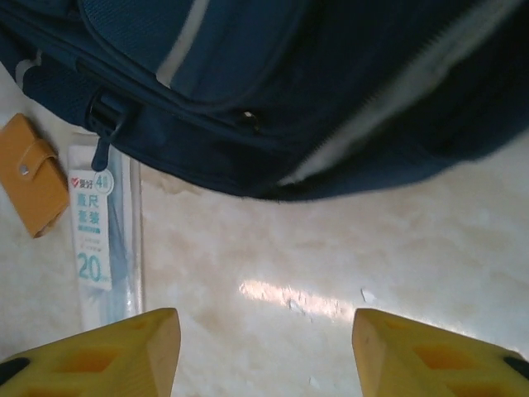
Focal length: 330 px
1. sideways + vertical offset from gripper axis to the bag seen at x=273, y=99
3 mm to the right, 51 mm up
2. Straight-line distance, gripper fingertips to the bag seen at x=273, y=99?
94 mm
